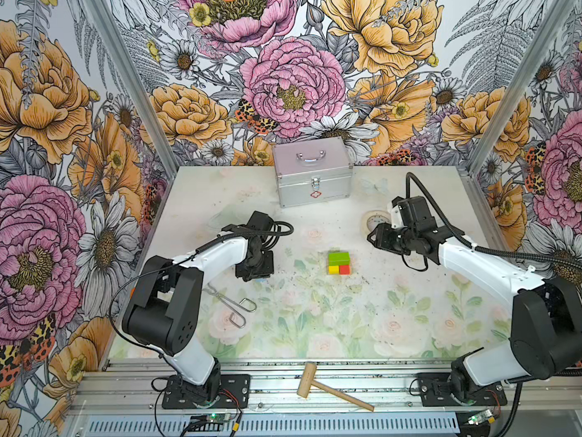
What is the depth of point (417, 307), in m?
0.90
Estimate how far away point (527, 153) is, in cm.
98.1
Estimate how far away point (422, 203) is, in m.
0.70
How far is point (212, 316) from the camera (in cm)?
86.6
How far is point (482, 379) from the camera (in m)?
0.62
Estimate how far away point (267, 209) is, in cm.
109.8
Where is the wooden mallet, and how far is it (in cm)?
(306, 381), 75.0 cm
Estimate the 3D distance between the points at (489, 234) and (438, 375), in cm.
52.8
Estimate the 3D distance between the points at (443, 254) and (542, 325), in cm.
20.0
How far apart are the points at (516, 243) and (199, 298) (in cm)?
101.0
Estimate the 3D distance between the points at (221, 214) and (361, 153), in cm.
57.6
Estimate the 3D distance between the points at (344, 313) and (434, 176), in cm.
67.1
